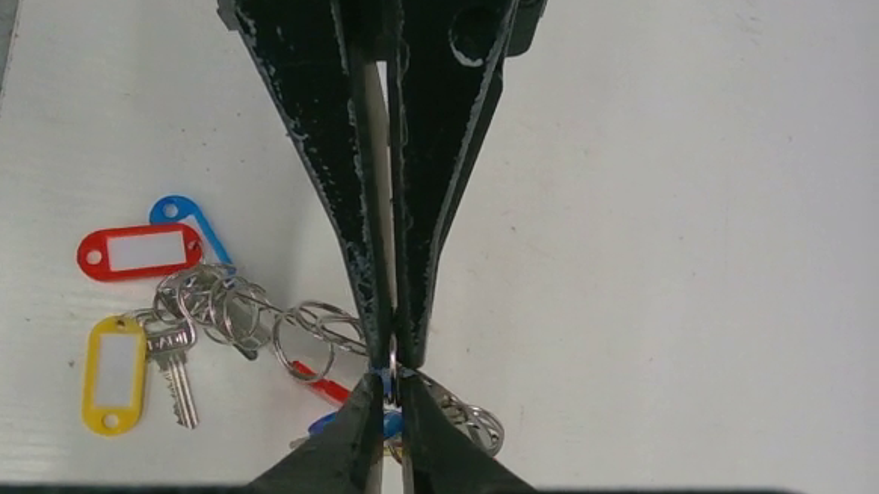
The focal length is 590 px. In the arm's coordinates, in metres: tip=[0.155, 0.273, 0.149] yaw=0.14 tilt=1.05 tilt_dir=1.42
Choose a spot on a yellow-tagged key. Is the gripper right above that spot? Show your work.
Yellow-tagged key: pixel (112, 404)
Going straight down, the gripper lands at: (267, 381)
Error right in the picture ≈ -0.064 m
Error up in the picture ≈ -0.009 m
Picture right, in the arm's axes = (cos(yaw), sin(yaw)) = (cos(0.14), sin(0.14)) = (0.990, 0.140)
Picture up, in the arm's axes = (-sin(yaw), cos(yaw)) = (-0.140, 0.990)
Move = error right × picture right + error up × picture up = -0.064 × (0.990, 0.140) + (-0.009) × (-0.140, 0.990) = (-0.062, -0.018) m
New position = tip + move = (0.155, 0.273) + (-0.062, -0.018) = (0.093, 0.255) m
Distance to move = √((-0.062)² + (-0.018)²) = 0.065 m
Lined up (within 0.02 m)? 0.065 ≥ 0.02, so no
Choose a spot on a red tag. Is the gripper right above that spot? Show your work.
Red tag: pixel (148, 251)
Going straight down, the gripper lands at: (267, 381)
Error right in the picture ≈ -0.053 m
Error up in the picture ≈ 0.056 m
Picture right, in the arm's axes = (cos(yaw), sin(yaw)) = (cos(0.14), sin(0.14)) = (0.990, 0.140)
Picture up, in the arm's axes = (-sin(yaw), cos(yaw)) = (-0.140, 0.990)
Move = error right × picture right + error up × picture up = -0.053 × (0.990, 0.140) + 0.056 × (-0.140, 0.990) = (-0.060, 0.048) m
New position = tip + move = (0.155, 0.273) + (-0.060, 0.048) = (0.095, 0.321) m
Distance to move = √((-0.060)² + 0.048²) = 0.077 m
Lined up (within 0.02 m)? 0.077 ≥ 0.02, so no
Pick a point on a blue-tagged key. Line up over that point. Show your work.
Blue-tagged key: pixel (172, 207)
Going straight down, the gripper lands at: (267, 381)
Error right in the picture ≈ -0.044 m
Error up in the picture ≈ 0.076 m
Picture right, in the arm's axes = (cos(yaw), sin(yaw)) = (cos(0.14), sin(0.14)) = (0.990, 0.140)
Picture up, in the arm's axes = (-sin(yaw), cos(yaw)) = (-0.140, 0.990)
Move = error right × picture right + error up × picture up = -0.044 × (0.990, 0.140) + 0.076 × (-0.140, 0.990) = (-0.054, 0.069) m
New position = tip + move = (0.155, 0.273) + (-0.054, 0.069) = (0.101, 0.342) m
Distance to move = √((-0.054)² + 0.069²) = 0.088 m
Lined up before the move (within 0.02 m)? 0.088 ≥ 0.02, so no
